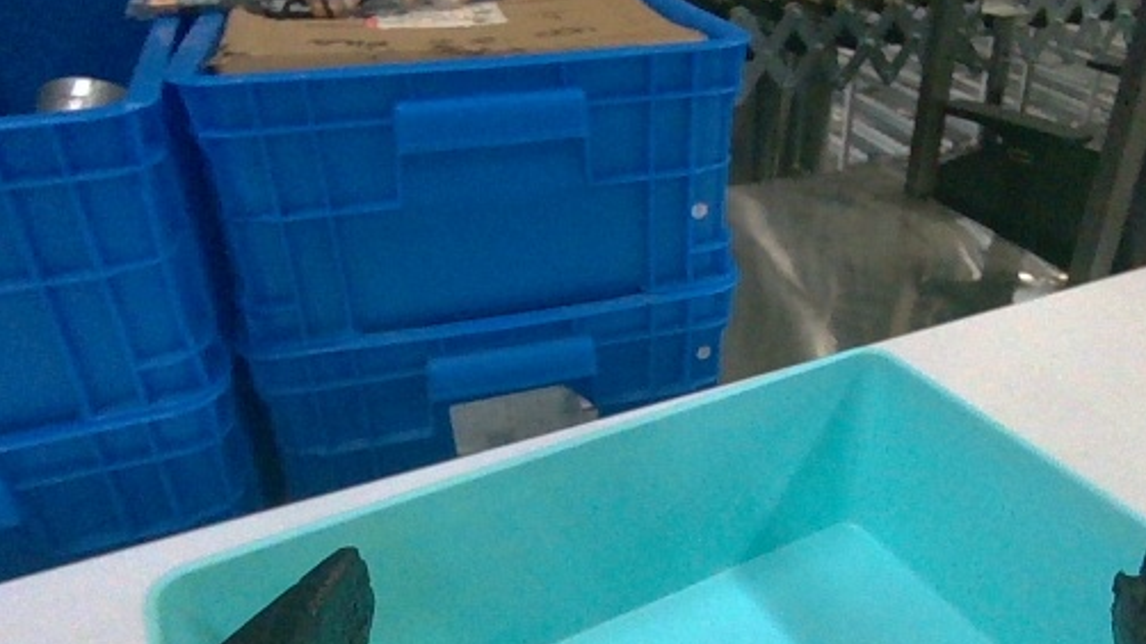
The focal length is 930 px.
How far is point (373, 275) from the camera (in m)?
0.54
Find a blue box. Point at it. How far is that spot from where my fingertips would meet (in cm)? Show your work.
Where the fingertips would meet: pixel (755, 562), depth ≈ 10.0 cm
Blue box: pixel (459, 190), depth ≈ 52.8 cm
Forward = object depth - fingertip depth = 52.8 - 10.0 = 42.8 cm
Right of the fingertips ≈ -13.2 cm
Down from the fingertips ≈ -11.6 cm
Straight-line distance = √(forward² + right² + down²) = √(42.8² + (-13.2)² + (-11.6)²) = 46.3 cm
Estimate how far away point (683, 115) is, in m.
0.56
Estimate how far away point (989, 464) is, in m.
0.39
